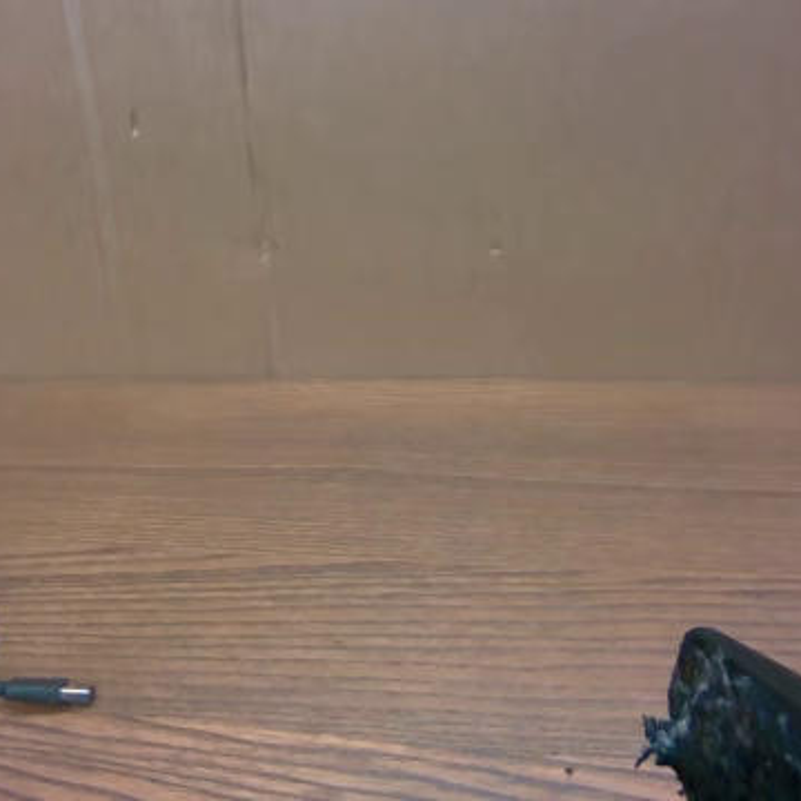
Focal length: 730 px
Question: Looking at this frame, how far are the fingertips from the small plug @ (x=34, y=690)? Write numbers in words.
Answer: Twenty-nine centimetres

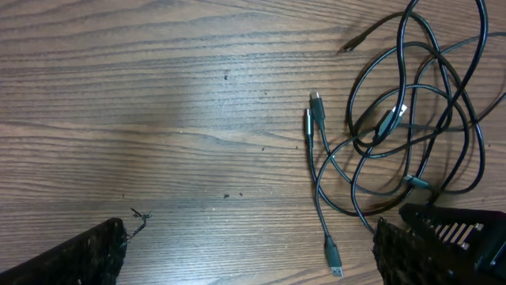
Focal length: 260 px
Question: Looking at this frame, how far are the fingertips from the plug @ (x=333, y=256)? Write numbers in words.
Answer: Twenty-five centimetres

